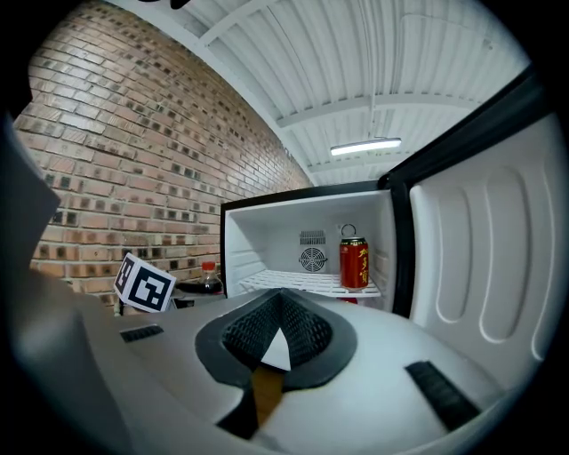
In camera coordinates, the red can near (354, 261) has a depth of 0.26 m.
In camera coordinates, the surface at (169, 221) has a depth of 0.52 m.
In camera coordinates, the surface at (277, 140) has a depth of 1.53 m.
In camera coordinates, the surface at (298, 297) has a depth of 0.09 m.
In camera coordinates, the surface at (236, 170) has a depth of 0.92 m.
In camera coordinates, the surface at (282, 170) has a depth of 1.61 m.
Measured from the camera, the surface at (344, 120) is 1.57 m away.
